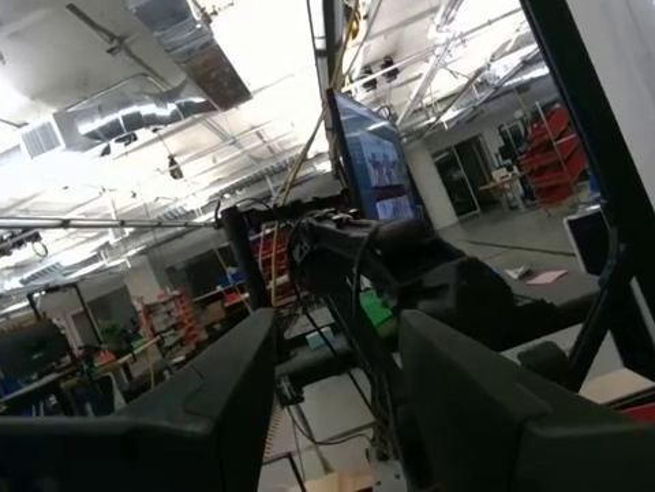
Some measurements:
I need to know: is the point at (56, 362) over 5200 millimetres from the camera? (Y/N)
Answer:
N
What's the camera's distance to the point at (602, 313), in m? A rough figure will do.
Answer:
Somewhere near 0.58 metres.
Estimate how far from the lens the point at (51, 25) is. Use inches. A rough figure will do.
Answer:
It's about 103 inches away.
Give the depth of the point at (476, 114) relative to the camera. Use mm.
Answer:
5222 millimetres.
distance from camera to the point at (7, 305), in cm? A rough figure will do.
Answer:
Approximately 459 centimetres.
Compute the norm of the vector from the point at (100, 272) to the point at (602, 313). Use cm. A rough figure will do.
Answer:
Just about 524 centimetres.
